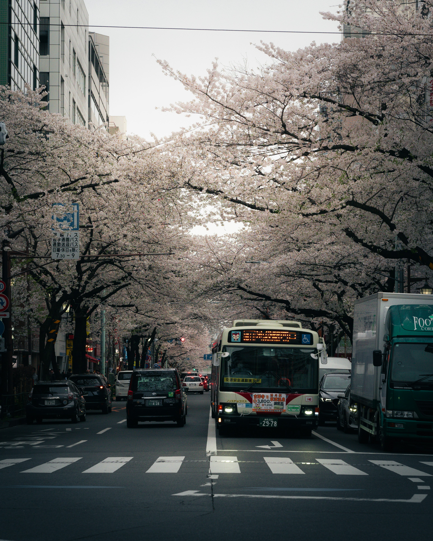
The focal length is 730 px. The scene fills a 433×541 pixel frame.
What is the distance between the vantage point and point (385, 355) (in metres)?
14.9

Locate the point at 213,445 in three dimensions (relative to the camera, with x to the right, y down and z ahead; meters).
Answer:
(-0.07, 3.74, 15.66)

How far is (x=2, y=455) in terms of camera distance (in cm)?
1377

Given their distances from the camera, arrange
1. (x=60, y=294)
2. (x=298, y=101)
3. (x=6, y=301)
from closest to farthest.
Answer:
(x=298, y=101) → (x=6, y=301) → (x=60, y=294)

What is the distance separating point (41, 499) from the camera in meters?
8.45

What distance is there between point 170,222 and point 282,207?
29.4 ft

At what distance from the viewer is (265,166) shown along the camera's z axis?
72.2 ft

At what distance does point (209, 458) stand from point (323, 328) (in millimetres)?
42592

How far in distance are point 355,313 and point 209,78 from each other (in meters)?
7.57

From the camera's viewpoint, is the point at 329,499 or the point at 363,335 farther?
the point at 363,335

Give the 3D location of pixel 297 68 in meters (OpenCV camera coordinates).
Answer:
(2.07, -5.19, 18.80)

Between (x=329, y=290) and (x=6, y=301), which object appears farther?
(x=329, y=290)

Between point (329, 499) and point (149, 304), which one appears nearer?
point (329, 499)

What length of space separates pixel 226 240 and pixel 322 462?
87.2 feet

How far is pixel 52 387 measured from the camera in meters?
24.2

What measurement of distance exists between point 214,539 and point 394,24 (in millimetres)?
14831

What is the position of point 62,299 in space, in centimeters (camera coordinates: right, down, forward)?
(-666, 124, 3178)

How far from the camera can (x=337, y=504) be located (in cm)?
811

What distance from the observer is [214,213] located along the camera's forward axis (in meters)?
26.8

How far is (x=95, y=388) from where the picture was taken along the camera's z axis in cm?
3167

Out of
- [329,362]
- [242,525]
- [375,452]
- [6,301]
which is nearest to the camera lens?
[242,525]

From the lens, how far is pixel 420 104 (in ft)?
66.5

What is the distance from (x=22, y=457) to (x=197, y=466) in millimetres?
3727
